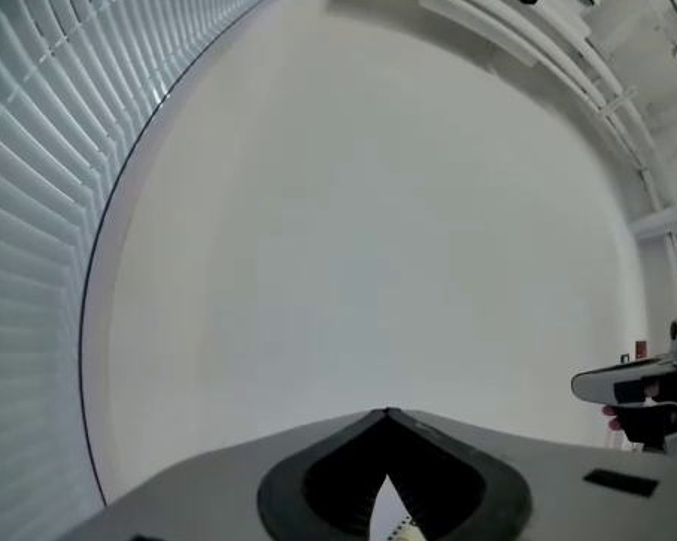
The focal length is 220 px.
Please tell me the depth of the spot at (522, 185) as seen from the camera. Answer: About 710 mm.
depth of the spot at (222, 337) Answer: About 460 mm.
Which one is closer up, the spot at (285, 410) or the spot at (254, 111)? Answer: The spot at (285, 410).
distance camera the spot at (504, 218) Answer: About 649 mm.
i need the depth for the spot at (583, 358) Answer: About 565 mm.
